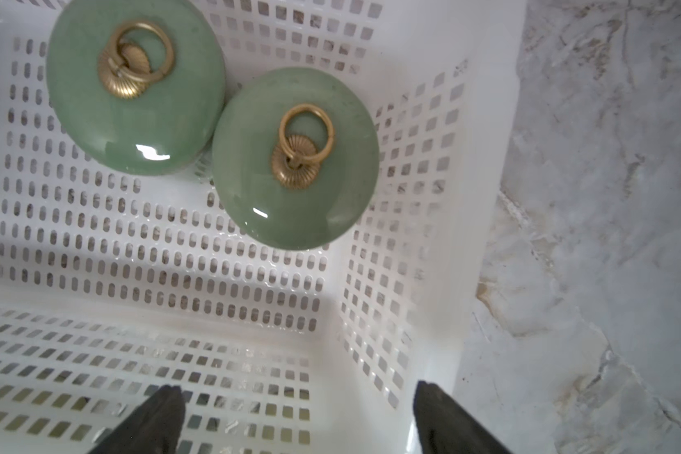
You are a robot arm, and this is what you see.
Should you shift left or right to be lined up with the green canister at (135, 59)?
left
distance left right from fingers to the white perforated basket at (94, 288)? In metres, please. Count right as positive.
-0.163
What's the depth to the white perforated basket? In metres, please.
0.216
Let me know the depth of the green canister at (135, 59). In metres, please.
0.113
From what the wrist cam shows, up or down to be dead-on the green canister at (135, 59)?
up
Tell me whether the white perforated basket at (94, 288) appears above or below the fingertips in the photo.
above
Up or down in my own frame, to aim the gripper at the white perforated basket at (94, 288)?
down
